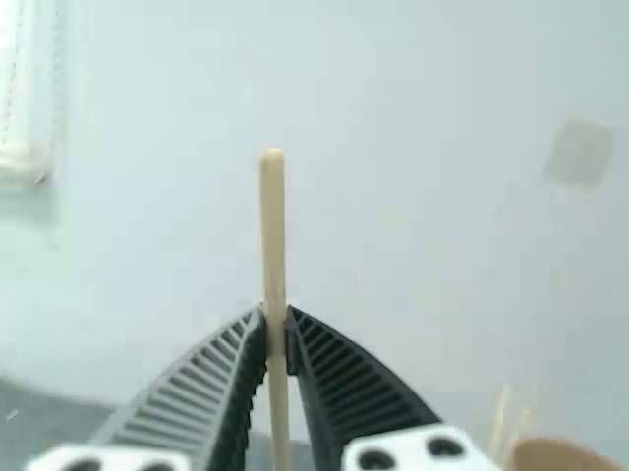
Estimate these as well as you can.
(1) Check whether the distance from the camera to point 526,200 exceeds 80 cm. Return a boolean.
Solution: False
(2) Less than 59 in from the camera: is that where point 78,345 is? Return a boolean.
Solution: True
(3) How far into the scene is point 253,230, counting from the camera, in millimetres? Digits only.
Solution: 534
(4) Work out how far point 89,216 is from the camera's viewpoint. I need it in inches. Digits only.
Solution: 22.3
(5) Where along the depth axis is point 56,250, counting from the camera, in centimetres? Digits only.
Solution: 58.7
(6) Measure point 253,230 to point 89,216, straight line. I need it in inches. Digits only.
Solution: 8.5
